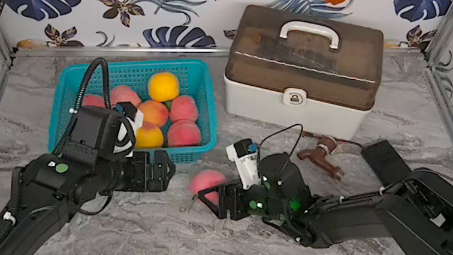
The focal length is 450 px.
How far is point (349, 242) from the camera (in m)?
0.902
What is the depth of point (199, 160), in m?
1.016
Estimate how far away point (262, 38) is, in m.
1.015
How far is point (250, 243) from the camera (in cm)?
90.2
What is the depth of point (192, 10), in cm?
118.3
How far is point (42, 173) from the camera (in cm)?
56.4
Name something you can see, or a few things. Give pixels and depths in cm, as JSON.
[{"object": "brown white storage box", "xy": [316, 72], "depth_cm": 91.3}]
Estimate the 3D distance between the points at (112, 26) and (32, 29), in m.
0.219
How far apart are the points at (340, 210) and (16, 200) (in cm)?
43.7
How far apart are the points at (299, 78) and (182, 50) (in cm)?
45.3
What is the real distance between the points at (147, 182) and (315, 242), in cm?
28.9
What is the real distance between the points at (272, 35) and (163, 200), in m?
0.432
